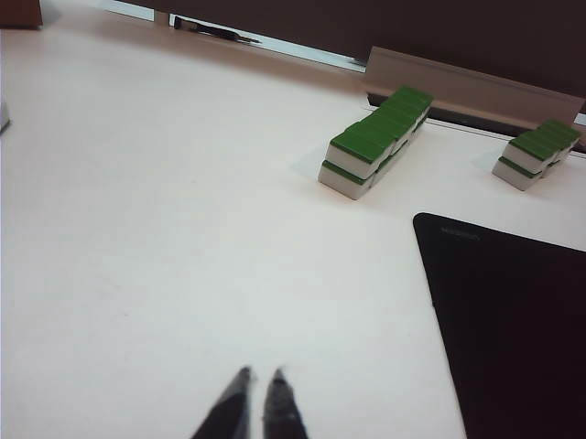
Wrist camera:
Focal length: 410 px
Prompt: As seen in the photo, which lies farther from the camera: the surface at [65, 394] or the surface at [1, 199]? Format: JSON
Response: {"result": "surface at [1, 199]"}

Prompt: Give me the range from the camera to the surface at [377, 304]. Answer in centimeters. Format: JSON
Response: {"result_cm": 28.8}

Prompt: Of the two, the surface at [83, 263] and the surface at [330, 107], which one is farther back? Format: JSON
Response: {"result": "surface at [330, 107]"}

